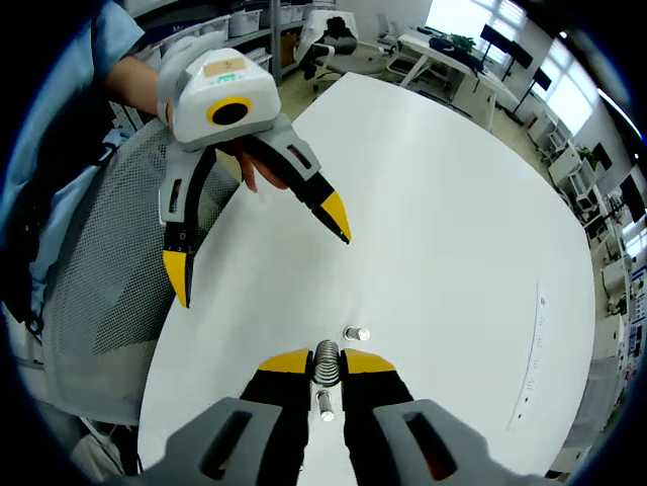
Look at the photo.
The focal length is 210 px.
Euclidean distance the spot at (347,359) to the held spring located at (326,358) ... 1.6cm
distance camera to the held spring located at (326,358) ... 10.4cm
the spot at (447,288) depth value ... 25.8cm
range the spot at (433,141) to the spot at (311,313) ... 41.2cm
the spot at (347,359) distance from viewpoint ... 9.4cm
camera depth of the spot at (433,141) ... 37.2cm
